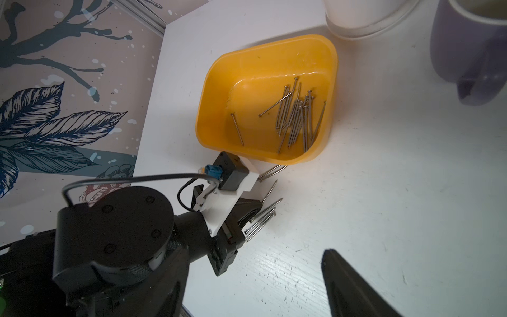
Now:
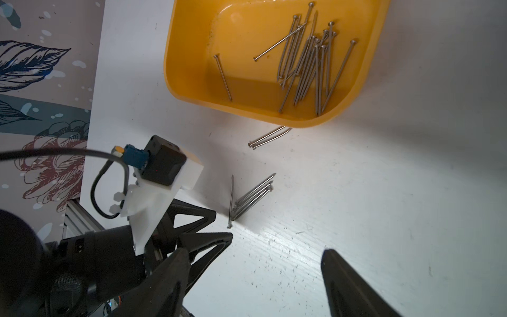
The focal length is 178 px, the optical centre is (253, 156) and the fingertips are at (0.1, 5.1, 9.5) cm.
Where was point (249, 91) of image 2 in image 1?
[256, 138]
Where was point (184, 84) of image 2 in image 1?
[209, 135]
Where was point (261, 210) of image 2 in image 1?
[267, 232]
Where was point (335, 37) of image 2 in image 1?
[313, 99]
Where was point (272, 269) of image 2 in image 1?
[278, 286]
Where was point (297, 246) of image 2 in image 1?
[297, 262]
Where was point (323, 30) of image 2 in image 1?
[305, 95]
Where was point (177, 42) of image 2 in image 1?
[205, 107]
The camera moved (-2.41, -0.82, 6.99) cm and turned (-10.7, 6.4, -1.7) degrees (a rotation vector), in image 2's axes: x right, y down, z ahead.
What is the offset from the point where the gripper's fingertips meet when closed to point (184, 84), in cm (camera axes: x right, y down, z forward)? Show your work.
In image 1: (209, 135)
Lens distortion: small, but non-square pixels can throw off triangulation
Depth ≈ 25.2 cm
Right of the camera ≈ -9.9 cm
Down from the camera ≈ -9.5 cm
Offset = (right, down, depth) - fingertips = (-9.9, -9.5, 25.2) - (0.1, 5.1, 9.5) = (-10.0, -14.6, 15.7) cm
Would closing now pinch that exact spot? no
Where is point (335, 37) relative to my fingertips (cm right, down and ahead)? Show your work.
In image 1: (313, 99)
Lens distortion: small
Without the rotation = (313, 99) rotated by (10.7, -6.4, 1.7) degrees = (298, 64)
Disparity in x = 298 - 335 = -37 px
Pixels from centre = 298 - 253 = 45 px
Depth = (focal length * move right - pixels from centre * move ahead) / disparity = (178 * (-2.41) - 45 * 6.99) / (-37) = (-428.98 - 314.55) / (-37) = -743.53 / (-37) = 20.1 cm
Right of the camera ≈ 9.2 cm
Down from the camera ≈ -12.6 cm
Offset = (right, down, depth) - fingertips = (9.2, -12.6, 20.1) - (0.1, 5.1, 9.5) = (9.1, -17.7, 10.6) cm
Would closing now pinch that exact spot? no
